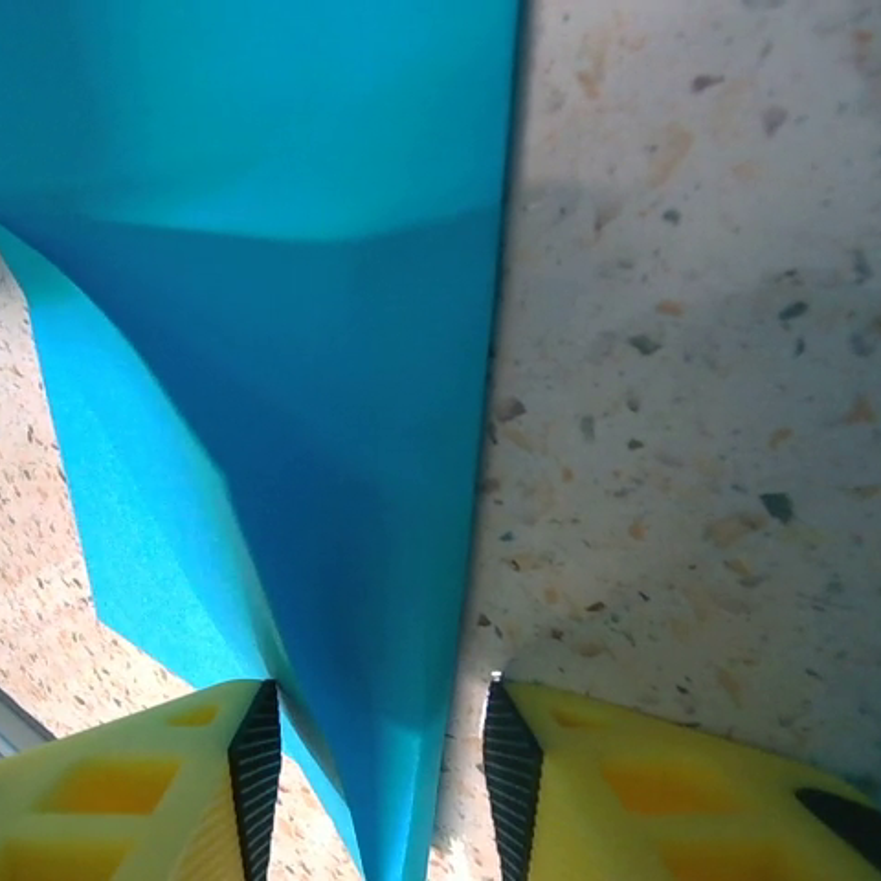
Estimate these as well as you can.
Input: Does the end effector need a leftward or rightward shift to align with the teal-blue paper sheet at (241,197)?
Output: left
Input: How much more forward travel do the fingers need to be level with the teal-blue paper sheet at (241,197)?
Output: 2.0 centimetres
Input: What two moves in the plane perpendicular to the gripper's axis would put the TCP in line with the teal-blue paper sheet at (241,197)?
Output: 1.7 centimetres to the left; 6.1 centimetres up
